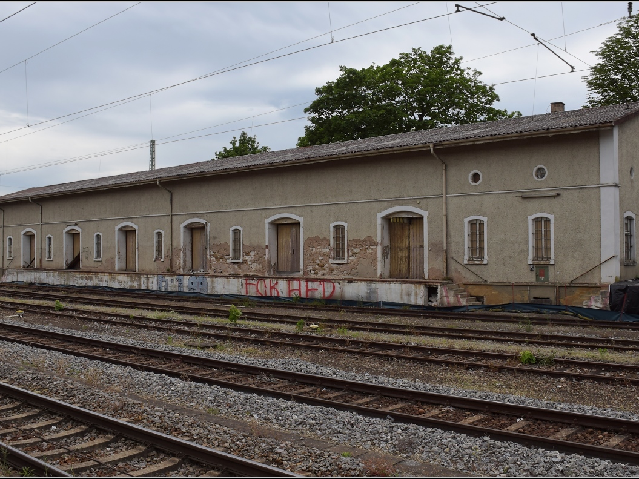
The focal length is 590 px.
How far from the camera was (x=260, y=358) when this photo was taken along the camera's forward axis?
1062 cm

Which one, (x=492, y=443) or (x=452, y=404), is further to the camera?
(x=452, y=404)

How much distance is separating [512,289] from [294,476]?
14230mm

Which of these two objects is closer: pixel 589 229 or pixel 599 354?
pixel 599 354

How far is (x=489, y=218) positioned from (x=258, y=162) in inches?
408

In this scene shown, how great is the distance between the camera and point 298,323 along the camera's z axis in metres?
14.1

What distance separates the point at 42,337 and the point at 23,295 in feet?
45.2

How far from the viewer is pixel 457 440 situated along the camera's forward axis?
6028 mm

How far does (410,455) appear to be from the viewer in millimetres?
5775

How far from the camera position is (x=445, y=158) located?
63.2 feet

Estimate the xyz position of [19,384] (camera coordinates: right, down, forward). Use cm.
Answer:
(-434, 210, 864)

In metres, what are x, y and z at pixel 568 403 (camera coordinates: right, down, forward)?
(3.16, 2.08, 7.45)

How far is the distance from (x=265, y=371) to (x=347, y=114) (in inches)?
1218

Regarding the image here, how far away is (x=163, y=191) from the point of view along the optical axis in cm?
2862

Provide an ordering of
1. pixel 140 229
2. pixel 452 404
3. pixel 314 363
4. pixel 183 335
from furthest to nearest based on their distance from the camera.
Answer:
pixel 140 229 > pixel 183 335 > pixel 314 363 > pixel 452 404

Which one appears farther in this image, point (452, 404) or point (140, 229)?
point (140, 229)

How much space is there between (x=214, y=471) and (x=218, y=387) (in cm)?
312

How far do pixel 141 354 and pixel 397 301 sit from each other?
997 cm

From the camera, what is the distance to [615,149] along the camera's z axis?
16.3m

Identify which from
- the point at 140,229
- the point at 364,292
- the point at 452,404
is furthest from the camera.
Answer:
the point at 140,229

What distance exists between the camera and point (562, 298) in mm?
16790

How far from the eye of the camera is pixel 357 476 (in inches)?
204

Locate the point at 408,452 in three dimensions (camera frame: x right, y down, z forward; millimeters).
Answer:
(881, 2109, 5834)
